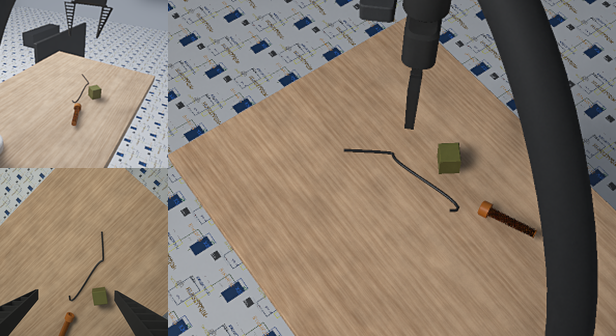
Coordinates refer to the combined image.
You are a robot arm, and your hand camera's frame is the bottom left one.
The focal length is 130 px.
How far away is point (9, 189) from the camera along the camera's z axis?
1331 mm

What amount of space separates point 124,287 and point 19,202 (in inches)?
54.68

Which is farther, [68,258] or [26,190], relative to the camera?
[26,190]

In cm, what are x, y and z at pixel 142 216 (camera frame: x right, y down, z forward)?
(16.3, -10.0, 34.8)

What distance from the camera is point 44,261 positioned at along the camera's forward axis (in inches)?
14.66

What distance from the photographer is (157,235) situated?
0.343 meters

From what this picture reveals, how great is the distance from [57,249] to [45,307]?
0.175 metres

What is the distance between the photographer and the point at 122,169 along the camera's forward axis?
1.171 ft

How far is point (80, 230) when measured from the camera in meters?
0.364

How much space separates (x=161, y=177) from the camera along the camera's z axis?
118.5 centimetres

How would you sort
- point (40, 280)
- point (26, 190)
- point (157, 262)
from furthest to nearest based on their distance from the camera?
point (26, 190)
point (40, 280)
point (157, 262)

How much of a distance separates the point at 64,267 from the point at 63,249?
5.3cm

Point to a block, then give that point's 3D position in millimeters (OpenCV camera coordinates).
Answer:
(99,296), at (39, 111, 315)

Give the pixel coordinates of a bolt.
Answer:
[66, 325]

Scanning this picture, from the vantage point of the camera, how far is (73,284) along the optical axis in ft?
1.188

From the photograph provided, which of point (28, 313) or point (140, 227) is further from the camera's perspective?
point (28, 313)

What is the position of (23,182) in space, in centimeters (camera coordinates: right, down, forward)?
(-63.5, -72.4, 131.7)

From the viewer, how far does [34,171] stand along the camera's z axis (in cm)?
130.8

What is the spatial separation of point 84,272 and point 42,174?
4.409 feet
